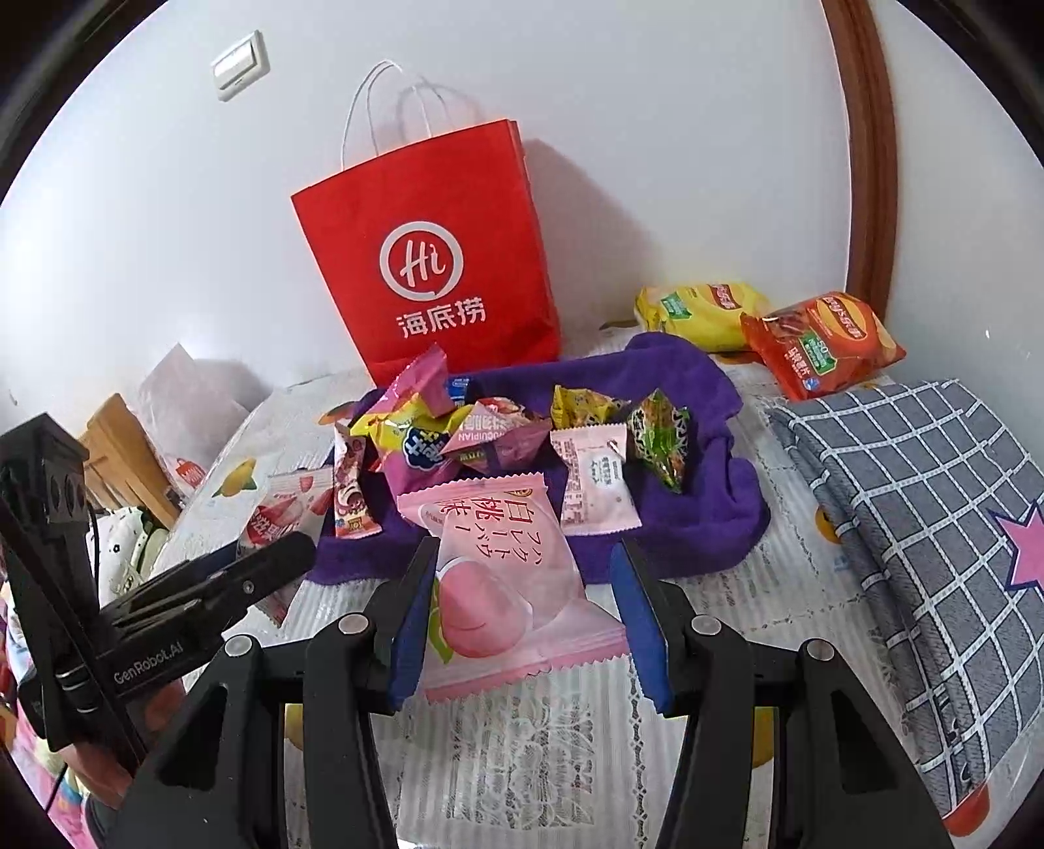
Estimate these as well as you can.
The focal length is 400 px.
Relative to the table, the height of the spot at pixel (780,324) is 57 millimetres.
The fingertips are 110 millimetres off the table.
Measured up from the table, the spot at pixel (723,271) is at 57 millimetres.
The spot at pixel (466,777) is 0 millimetres above the table.
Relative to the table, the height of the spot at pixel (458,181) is 220 millimetres.
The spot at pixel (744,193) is 167 millimetres above the table.
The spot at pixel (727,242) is 97 millimetres above the table.
